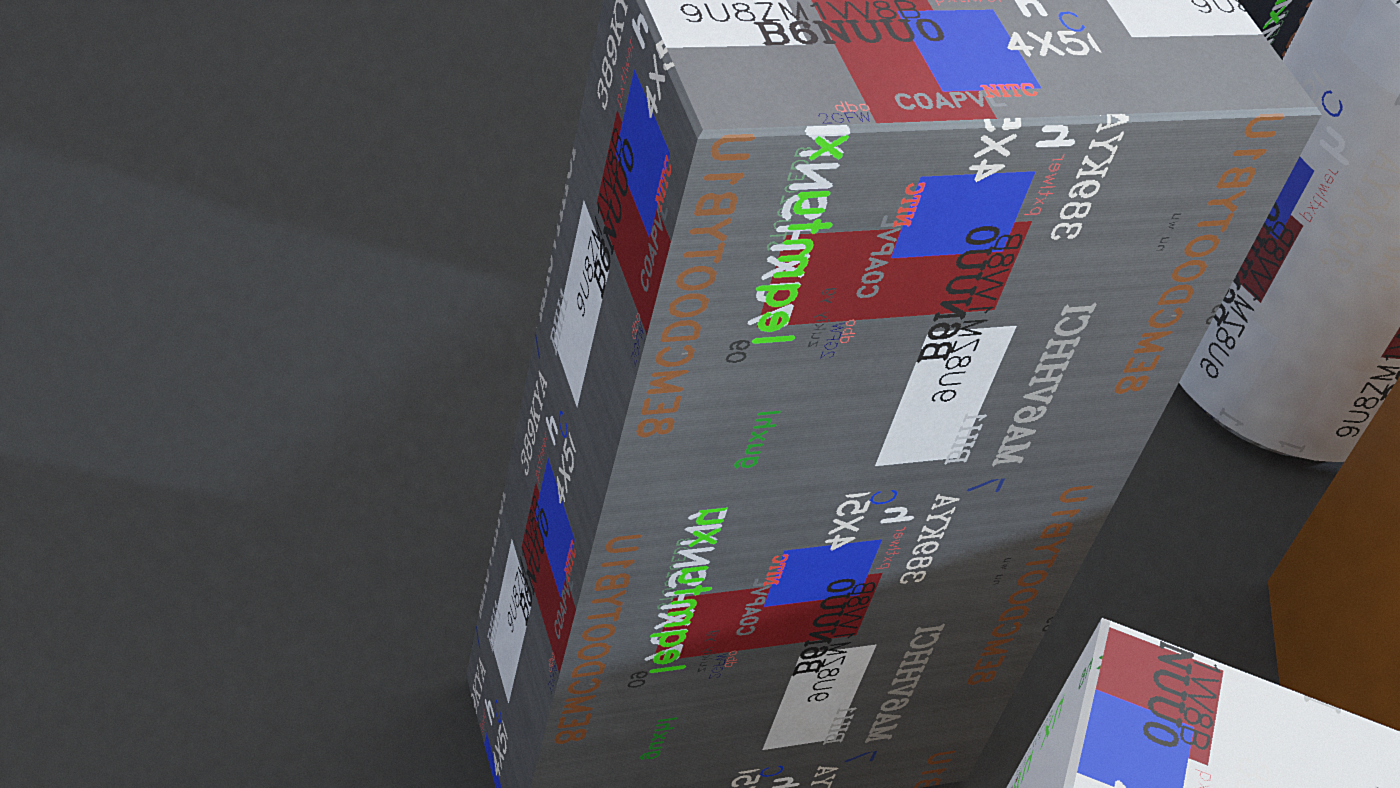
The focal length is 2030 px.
Along the camera's viewing axis, the point at (1208, 414) is 19.3 in out.
Depth comparison of the point at (319, 122) and the point at (875, 603): the farther is the point at (319, 122).
From where the picture was taken, the point at (1071, 600) is about 17.4 in away.
The depth of the point at (742, 686) is 13.8 in.
The z-distance from the camera to the point at (1280, 47) is 21.8 in.
